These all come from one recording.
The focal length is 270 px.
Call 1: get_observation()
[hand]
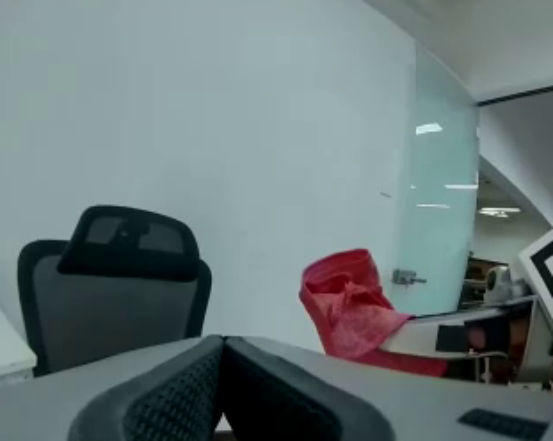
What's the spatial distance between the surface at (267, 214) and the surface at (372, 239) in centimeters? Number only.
63.8
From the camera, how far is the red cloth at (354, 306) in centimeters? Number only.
21.0
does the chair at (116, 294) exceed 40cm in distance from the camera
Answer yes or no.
yes
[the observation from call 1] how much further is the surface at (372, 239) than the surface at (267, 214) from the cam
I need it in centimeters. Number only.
30.6
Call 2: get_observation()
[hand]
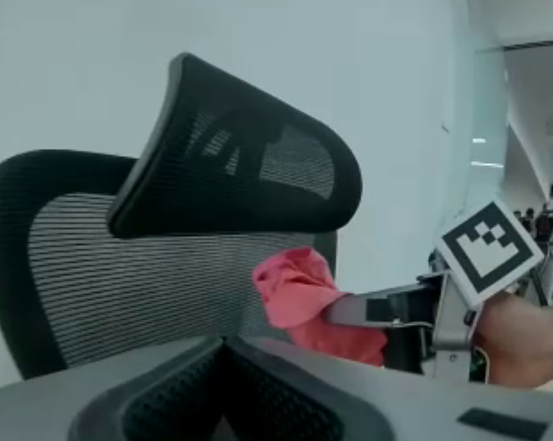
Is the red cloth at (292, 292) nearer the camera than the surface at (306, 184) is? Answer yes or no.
yes
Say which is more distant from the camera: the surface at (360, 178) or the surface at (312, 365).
surface at (360, 178)
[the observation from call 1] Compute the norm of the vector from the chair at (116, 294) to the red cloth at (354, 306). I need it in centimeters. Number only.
61.1
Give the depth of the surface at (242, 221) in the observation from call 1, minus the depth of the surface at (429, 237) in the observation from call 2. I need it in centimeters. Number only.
-18.1
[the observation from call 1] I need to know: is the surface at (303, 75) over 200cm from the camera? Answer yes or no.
no
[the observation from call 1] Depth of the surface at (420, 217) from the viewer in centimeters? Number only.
160.6
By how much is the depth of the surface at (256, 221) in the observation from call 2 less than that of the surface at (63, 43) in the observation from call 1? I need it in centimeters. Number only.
35.3
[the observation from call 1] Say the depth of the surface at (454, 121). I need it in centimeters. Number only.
180.5
